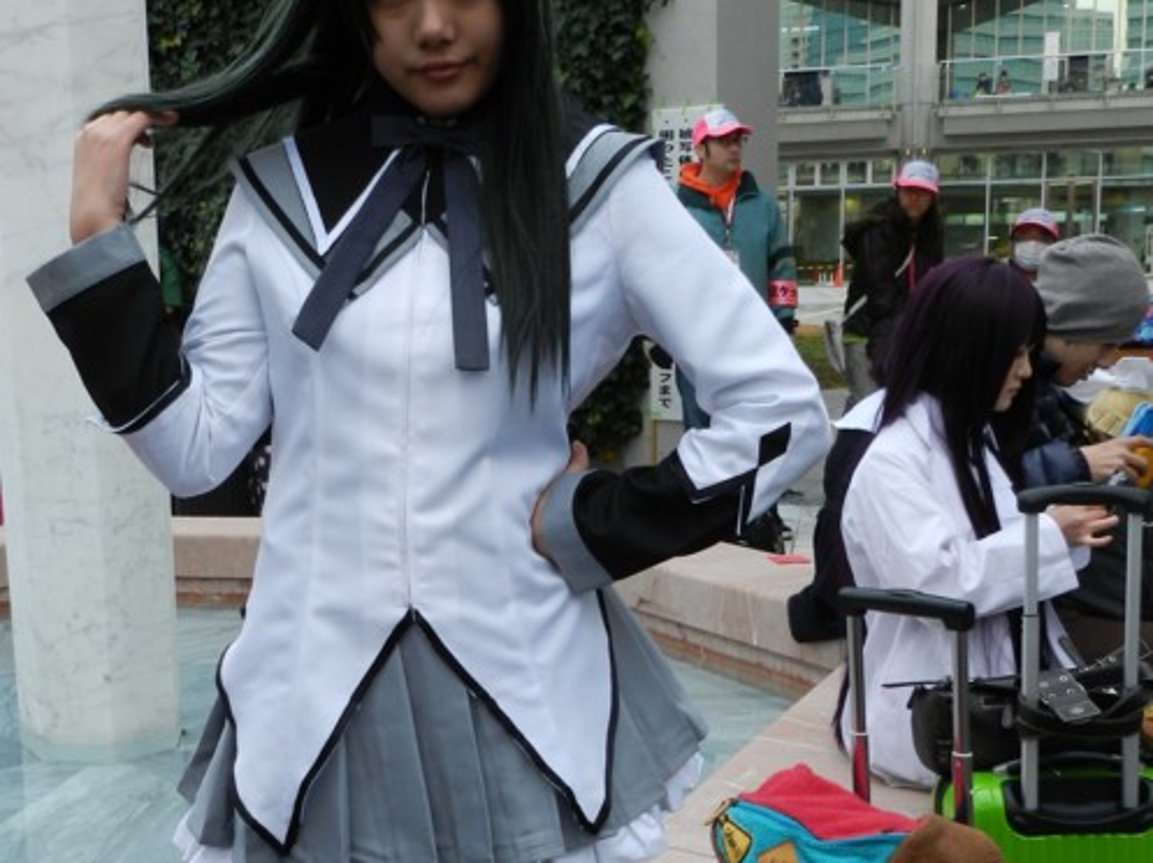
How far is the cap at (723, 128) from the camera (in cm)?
640.0
